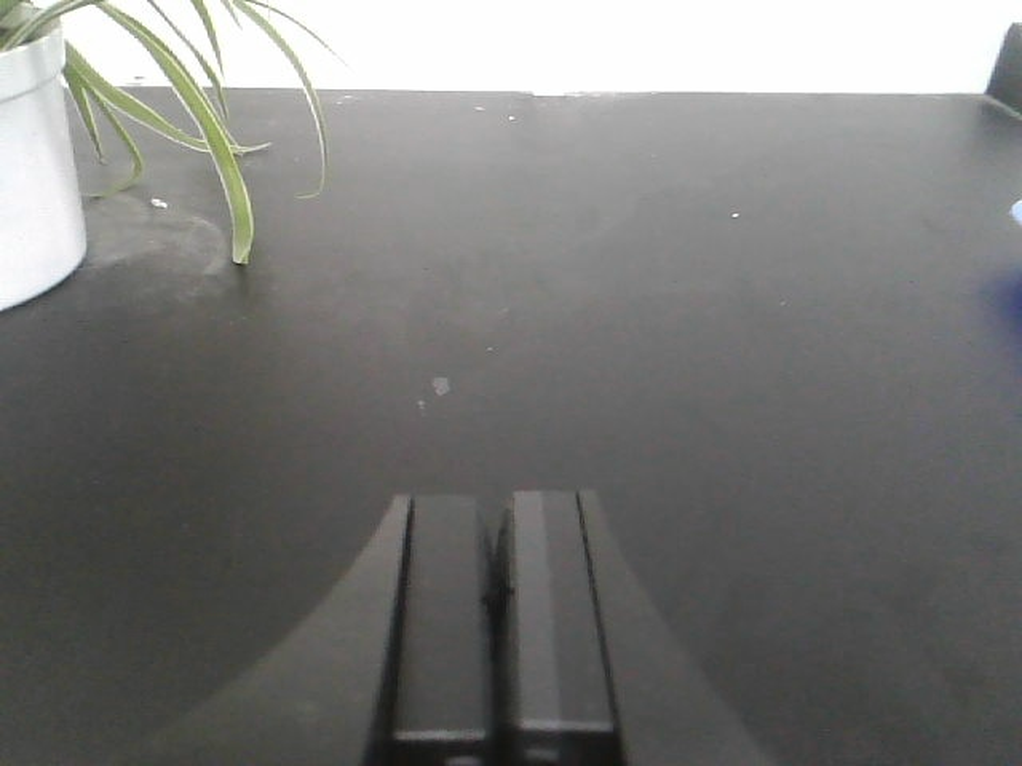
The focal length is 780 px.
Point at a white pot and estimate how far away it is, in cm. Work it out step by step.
Location: (40, 203)
Endpoints: (43, 37), (43, 291)
Size in pixels = 291 − 37 = 254 px
Physical size ≈ 13.6 cm
Depth = focal length × physical size / size in pixels = 780 × 13.6 / 254 = 41.8 cm
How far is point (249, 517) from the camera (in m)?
0.31
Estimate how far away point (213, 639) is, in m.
0.26
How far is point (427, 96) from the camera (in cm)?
75.3
